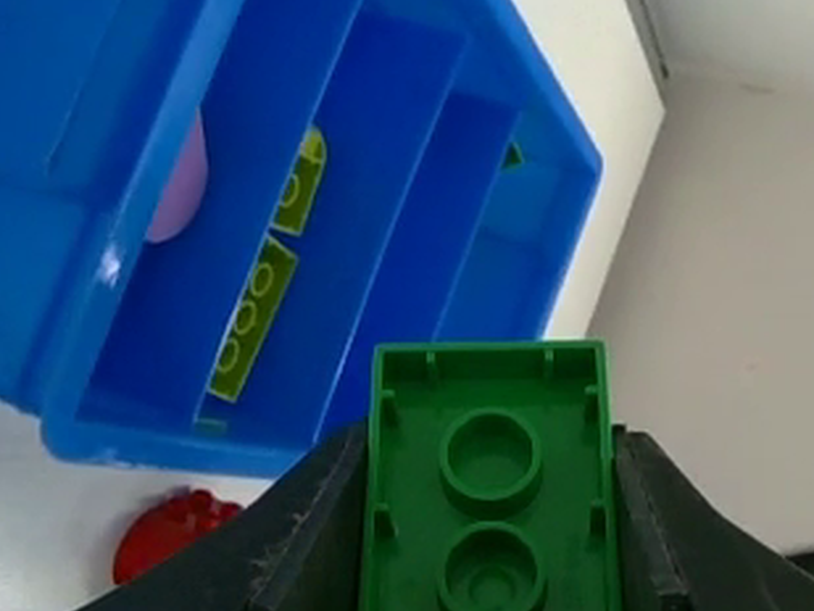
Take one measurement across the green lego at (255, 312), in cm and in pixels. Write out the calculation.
Physical size ≈ 6.4 cm
Edge pixels: (220, 395), (284, 244)
Size in the image = sqrt((284 - 220)^2 + (395 - 244)^2) = 164 px
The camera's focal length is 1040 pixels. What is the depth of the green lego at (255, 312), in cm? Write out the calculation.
Distance from the camera = focal length * physical size / size in the image = 1040 * 6.4 / 164 = 40.6 cm
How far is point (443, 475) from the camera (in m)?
0.127
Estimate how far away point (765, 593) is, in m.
0.083
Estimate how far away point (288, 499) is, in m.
0.110
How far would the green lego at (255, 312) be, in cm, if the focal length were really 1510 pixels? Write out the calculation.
Distance from the camera = focal length * physical size / size in the image = 1510 * 6.4 / 164 = 58.9 cm
